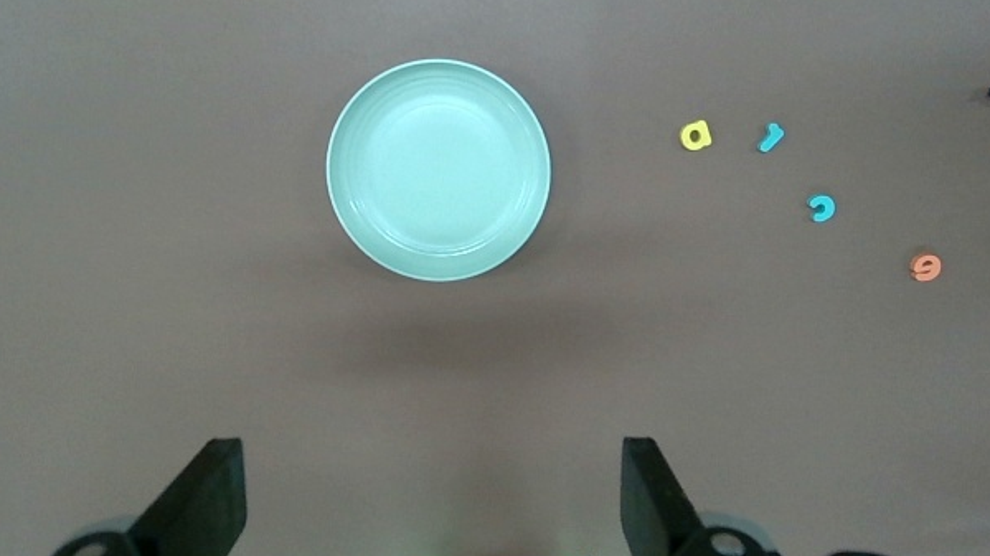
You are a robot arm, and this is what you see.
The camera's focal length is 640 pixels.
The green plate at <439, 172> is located 17.1 inches from the end effector's fingertips.
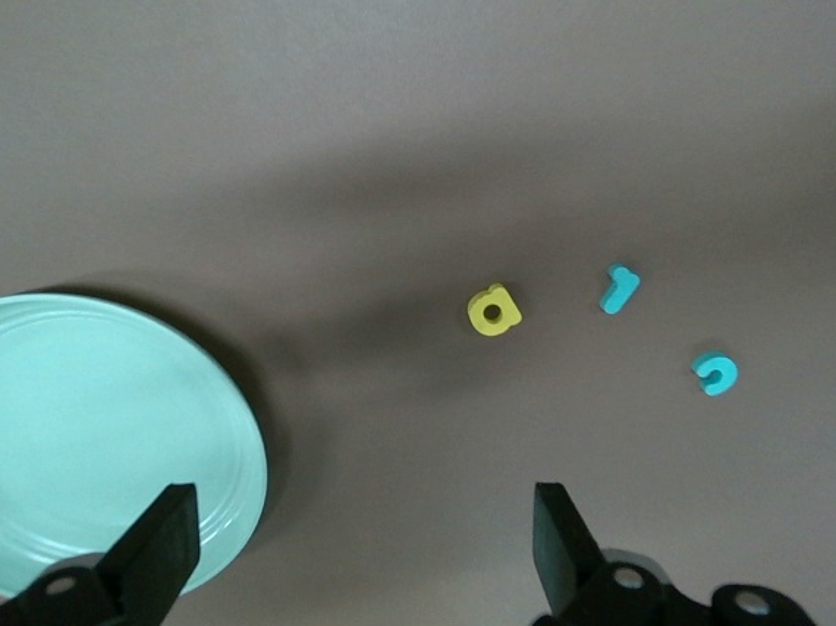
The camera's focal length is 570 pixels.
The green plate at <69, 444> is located 9.3 inches from the end effector's fingertips.
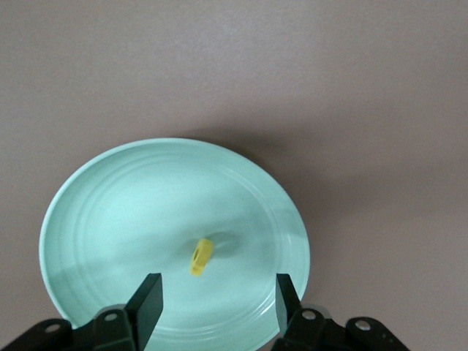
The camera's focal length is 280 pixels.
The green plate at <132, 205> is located 3.8 inches from the end effector's fingertips.
